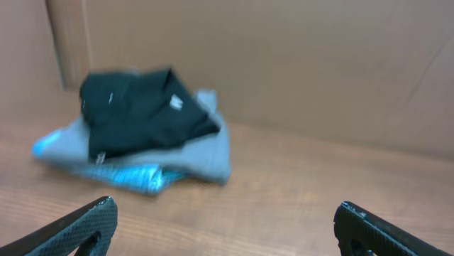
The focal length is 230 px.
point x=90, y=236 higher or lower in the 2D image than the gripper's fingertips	Lower.
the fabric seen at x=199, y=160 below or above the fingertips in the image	Above.
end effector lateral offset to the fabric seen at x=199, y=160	Left: 4cm.
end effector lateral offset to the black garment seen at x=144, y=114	Left: 13cm.
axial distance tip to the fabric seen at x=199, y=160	23cm.
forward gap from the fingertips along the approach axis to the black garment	27cm.
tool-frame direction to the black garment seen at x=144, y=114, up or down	Down.
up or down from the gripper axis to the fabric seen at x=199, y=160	Down.
